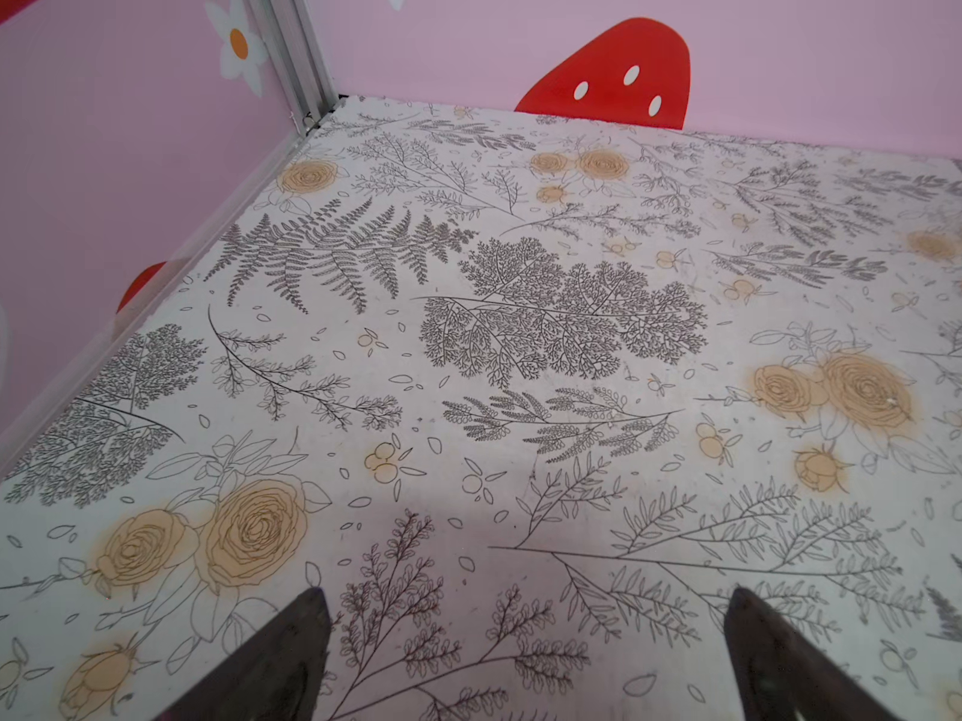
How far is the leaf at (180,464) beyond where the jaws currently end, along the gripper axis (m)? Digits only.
0.069
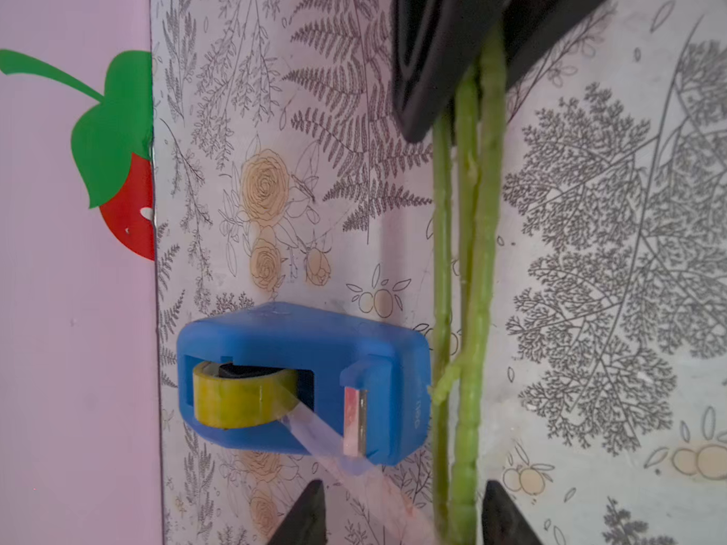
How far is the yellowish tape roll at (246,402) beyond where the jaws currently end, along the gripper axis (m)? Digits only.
0.040
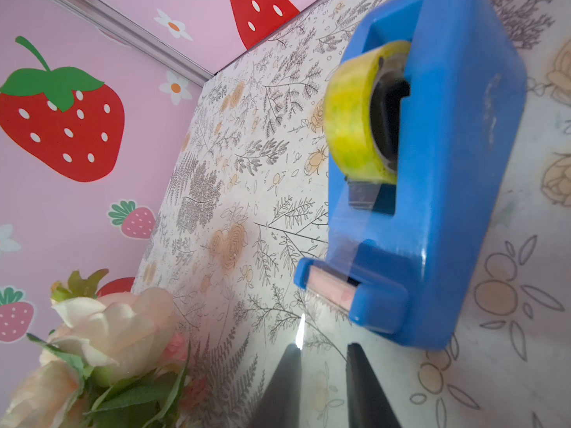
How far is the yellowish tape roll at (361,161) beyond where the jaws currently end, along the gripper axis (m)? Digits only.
0.021
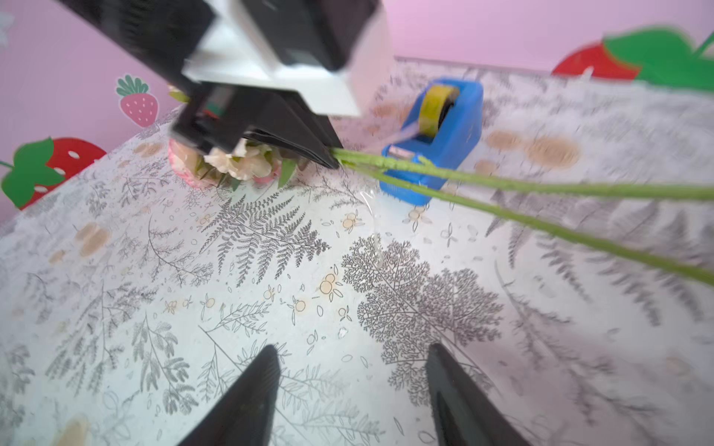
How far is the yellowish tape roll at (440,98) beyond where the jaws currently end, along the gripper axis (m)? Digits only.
0.170
